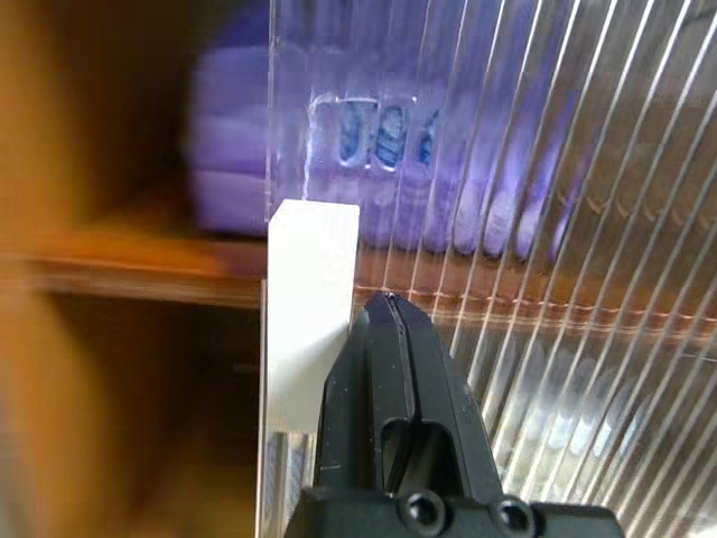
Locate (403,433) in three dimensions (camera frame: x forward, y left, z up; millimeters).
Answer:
(67, -7, -25)

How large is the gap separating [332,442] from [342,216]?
4.5cm

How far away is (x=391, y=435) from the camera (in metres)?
0.067

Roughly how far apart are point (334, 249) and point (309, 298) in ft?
0.040

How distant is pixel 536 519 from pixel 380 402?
0.026m

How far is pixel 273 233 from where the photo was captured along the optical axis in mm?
93

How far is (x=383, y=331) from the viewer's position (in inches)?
3.41

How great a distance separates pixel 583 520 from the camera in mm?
60

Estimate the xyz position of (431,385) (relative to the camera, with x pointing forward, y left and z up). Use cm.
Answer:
(7.2, -1.2, -1.9)

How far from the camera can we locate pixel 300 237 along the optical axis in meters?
0.092

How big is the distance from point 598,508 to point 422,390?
1.16 inches

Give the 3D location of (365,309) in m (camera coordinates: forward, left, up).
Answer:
(0.096, -0.002, -0.008)

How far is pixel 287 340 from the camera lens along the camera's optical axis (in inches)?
3.85

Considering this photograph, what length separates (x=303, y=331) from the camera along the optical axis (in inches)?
3.81

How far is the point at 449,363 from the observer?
0.081 m

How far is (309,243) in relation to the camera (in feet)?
0.301

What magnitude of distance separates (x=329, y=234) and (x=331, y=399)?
3.5 cm
